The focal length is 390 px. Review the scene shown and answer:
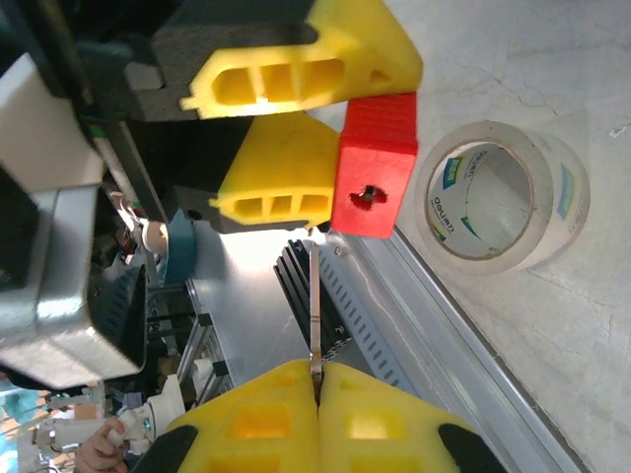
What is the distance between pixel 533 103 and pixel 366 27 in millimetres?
223

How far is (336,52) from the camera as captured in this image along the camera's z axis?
0.096 meters

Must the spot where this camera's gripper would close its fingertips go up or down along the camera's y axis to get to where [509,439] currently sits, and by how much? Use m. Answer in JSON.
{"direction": "down", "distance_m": 0.117}

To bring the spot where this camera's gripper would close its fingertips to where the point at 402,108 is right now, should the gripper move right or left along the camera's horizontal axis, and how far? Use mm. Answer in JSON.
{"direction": "right", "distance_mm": 24}

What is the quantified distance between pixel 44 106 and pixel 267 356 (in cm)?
55.6

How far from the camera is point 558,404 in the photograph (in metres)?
0.260

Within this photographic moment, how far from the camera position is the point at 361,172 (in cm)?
10.5

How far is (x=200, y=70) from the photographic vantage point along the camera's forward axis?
3.77 inches

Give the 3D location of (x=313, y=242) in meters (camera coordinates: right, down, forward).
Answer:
(0.003, 0.006, 0.492)

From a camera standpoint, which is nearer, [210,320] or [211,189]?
[211,189]

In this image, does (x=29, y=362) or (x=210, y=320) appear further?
(x=210, y=320)

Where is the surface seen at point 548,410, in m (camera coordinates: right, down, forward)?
(0.165, 0.120, 0.266)

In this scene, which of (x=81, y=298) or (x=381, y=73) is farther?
(x=381, y=73)

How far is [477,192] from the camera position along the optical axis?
30.4 cm

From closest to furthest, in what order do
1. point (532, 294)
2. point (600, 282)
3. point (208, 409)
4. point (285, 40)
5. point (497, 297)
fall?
point (208, 409)
point (285, 40)
point (600, 282)
point (532, 294)
point (497, 297)

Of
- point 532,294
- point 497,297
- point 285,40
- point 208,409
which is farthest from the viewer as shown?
point 497,297

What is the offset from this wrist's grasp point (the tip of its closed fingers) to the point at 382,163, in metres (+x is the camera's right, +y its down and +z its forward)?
(0.017, -0.055, 0.008)

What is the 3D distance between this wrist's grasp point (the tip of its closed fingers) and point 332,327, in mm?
359

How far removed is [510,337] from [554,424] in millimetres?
62

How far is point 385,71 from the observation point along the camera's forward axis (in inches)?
4.02

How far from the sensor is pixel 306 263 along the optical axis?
0.489 metres

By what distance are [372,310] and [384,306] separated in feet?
0.063

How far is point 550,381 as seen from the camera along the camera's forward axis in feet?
0.866

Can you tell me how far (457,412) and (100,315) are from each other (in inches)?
12.71

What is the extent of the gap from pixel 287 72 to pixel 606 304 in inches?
9.67

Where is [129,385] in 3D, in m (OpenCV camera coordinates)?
(-1.275, 1.042, 2.705)

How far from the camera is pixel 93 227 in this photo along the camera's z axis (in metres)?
0.089
